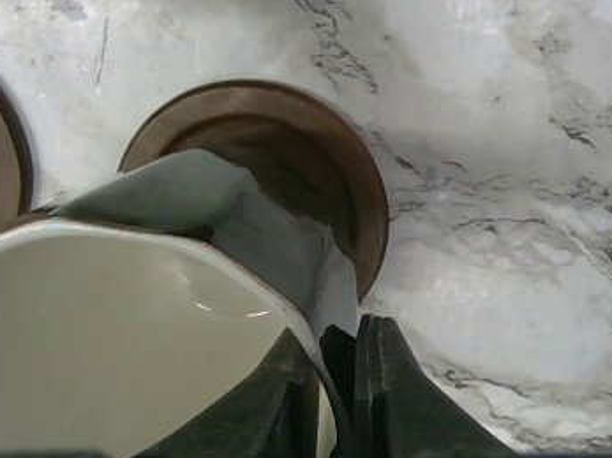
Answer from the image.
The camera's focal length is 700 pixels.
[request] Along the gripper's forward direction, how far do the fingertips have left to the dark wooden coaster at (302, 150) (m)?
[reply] 0.079 m
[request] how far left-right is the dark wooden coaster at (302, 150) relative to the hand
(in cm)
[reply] 1.4 cm to the left
